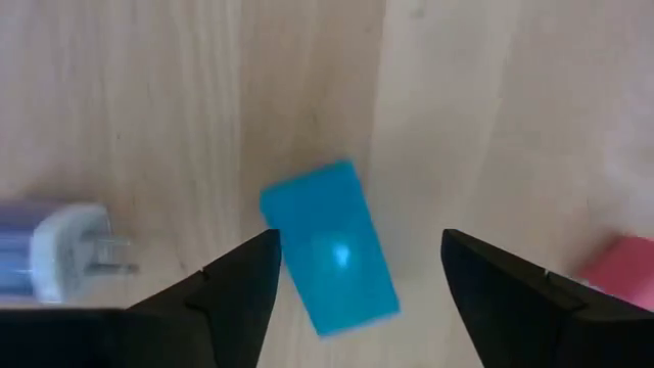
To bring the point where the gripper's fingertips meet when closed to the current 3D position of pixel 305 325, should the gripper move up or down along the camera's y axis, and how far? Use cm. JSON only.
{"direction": "down", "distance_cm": 4.3}

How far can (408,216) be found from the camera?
0.438ft

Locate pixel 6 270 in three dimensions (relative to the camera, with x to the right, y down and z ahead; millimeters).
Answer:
(-93, 24, 95)

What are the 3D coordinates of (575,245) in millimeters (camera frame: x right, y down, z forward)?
(109, 26, 146)

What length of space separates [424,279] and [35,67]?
0.529ft

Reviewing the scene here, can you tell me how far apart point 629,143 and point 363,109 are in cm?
11.0

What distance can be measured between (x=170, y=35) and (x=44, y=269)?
81 mm

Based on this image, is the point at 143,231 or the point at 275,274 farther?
the point at 143,231

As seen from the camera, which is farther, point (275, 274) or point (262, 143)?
point (262, 143)

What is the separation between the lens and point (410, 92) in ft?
0.387

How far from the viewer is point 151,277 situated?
132 millimetres

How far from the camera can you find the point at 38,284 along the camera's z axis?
0.099m

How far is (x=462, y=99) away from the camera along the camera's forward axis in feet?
0.395

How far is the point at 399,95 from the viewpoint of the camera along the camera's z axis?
118 millimetres

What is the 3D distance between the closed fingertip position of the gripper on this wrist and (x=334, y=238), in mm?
10

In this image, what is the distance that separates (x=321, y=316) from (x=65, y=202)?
0.327 feet

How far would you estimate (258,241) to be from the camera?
0.303 feet

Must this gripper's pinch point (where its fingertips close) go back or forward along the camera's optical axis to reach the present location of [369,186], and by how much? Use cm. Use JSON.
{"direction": "forward", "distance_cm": 1.9}

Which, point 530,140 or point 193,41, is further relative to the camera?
point 530,140

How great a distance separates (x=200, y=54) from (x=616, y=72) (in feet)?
0.491

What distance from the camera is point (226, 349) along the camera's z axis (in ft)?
0.215

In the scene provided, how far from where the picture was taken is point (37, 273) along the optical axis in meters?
0.098

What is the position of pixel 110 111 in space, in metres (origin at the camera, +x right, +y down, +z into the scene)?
(-0.074, -0.025, 0.111)

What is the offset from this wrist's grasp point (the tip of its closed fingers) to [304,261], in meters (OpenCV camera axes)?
(-0.019, 0.008, 0.006)

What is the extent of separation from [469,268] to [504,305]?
0.015 m
